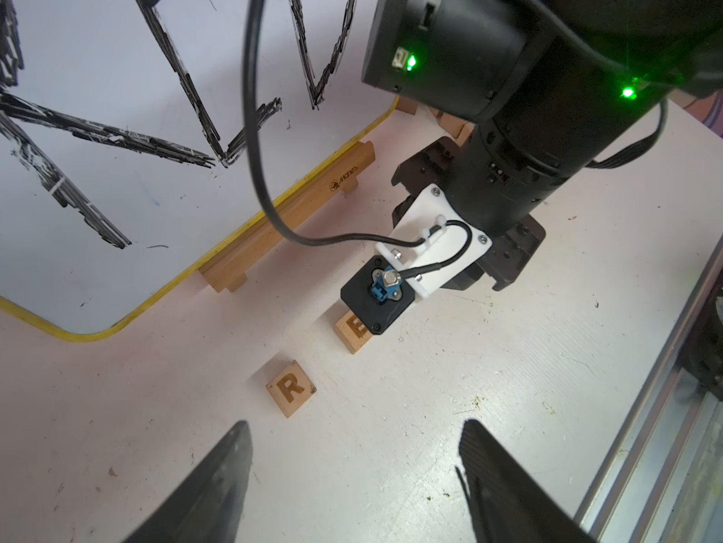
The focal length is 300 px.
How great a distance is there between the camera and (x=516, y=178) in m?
0.164

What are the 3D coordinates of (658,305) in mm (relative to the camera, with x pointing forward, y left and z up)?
(351, -336, -36)

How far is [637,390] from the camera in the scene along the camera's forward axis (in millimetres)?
315

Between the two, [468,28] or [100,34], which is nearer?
[468,28]

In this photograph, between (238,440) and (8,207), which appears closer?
(238,440)

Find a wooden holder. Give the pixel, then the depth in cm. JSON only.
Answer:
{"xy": [297, 211], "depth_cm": 27.1}

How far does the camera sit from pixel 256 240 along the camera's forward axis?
255mm

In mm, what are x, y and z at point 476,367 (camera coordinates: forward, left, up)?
(300, -112, -87)

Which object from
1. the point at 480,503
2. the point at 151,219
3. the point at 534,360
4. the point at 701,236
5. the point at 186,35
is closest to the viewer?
the point at 480,503

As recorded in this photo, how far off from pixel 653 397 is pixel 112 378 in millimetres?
512

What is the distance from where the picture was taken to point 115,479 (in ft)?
0.765

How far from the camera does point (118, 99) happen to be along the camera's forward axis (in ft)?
0.543

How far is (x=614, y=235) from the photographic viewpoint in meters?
0.375

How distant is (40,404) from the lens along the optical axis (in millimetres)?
241

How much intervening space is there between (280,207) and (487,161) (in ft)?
0.566

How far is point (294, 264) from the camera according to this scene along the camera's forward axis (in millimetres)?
308

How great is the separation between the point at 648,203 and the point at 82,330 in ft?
1.990

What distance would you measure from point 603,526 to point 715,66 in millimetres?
333
